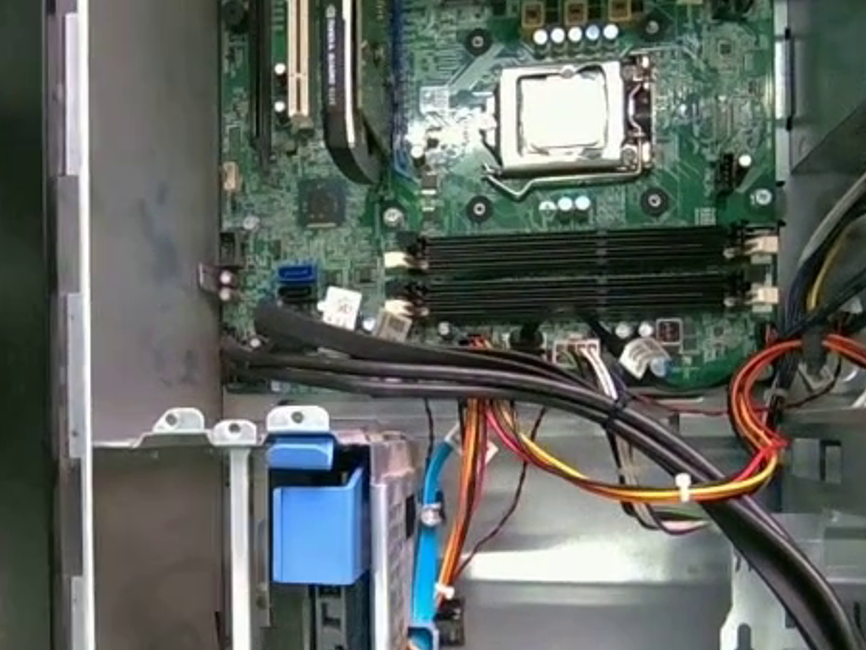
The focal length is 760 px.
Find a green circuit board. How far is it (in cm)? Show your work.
Pixel: (293, 210)
Edges: (222, 151), (774, 151)
Size in pixels = 774 - 222 = 552 px
Actual size ≈ 24.6 cm
Distance from the camera = focal length × actual size / size in pixels = 760 × 24.6 / 552 = 33.9 cm
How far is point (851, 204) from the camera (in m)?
0.302
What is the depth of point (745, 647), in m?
0.284
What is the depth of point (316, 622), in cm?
21.1
